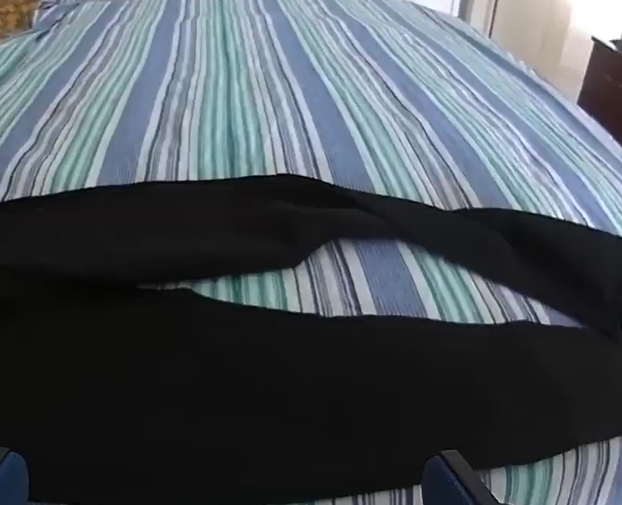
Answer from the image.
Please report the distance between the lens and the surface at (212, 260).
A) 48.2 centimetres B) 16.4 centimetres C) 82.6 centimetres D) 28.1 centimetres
A
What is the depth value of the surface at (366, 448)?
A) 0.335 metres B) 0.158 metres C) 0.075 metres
A
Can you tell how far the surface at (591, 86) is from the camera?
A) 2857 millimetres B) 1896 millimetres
B
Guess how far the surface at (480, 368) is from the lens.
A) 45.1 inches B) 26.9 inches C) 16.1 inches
C
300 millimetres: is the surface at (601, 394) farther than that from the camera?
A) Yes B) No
A
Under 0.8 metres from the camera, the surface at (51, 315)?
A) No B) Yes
B
